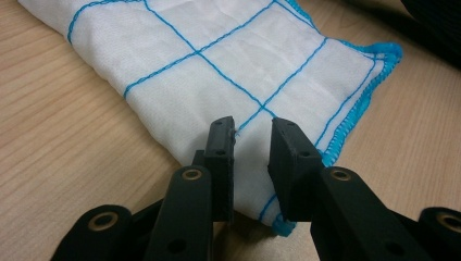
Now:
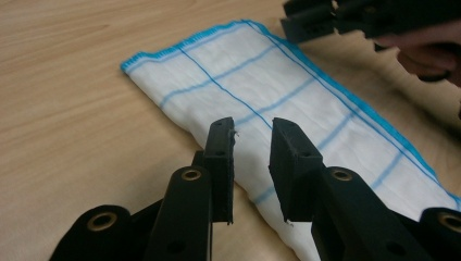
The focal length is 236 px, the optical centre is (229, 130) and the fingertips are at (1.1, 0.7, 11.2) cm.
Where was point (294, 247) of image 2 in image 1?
[109, 78]
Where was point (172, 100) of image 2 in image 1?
out of view
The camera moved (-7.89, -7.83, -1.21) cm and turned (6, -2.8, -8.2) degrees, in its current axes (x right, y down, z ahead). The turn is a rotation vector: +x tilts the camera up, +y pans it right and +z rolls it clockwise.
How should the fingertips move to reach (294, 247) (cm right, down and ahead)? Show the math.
Same point in image 1: (109, 78)
Lens distortion: small
With the camera's turn undone = (109, 78) rotated by (-6, 2.8, 8.2) degrees = (132, 89)
Disparity in x = 132 − 294 = -162 px
Pixels from centre = 132 − 229 = -97 px
Depth = (focal length × move right − pixels from centre × move ahead) ÷ disparity = (236 × (-7.89) − (-97) × (-1.21)) ÷ (-162) = (-1862.04 − 117.37) ÷ (-162) = -1979.41 ÷ (-162) = 12.2 cm
Right of the camera = (x − centre x) × depth ÷ focal length = (294 − 229) × 12.2 ÷ 236 = 3.4 cm
Down from the camera = (y − centre y) × depth ÷ focal length = (247 − 130) × 12.2 ÷ 236 = 6.0 cm
Offset = (right, down, depth) − fingertips = (3.4, 6.0, 12.2) − (1.1, 0.7, 11.2) = (2.3, 5.3, 1.0) cm
Would the fingertips close on that exact spot? no
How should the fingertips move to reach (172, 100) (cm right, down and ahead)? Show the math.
Same point in image 1: out of view, so can't triangulate
Depth ≈ 16.4 cm
Right of the camera = (x − centre x) × depth ÷ focal length = (172 − 229) × 16.4 ÷ 236 = -4.0 cm
Down from the camera = (y − centre y) × depth ÷ focal length = (100 − 130) × 16.4 ÷ 236 = -2.1 cm
Offset = (right, down, depth) − fingertips = (-4.0, -2.1, 16.4) − (1.1, 0.7, 11.2) = (-5.1, -2.8, 5.2) cm
Would the fingertips close on that exact spot? no
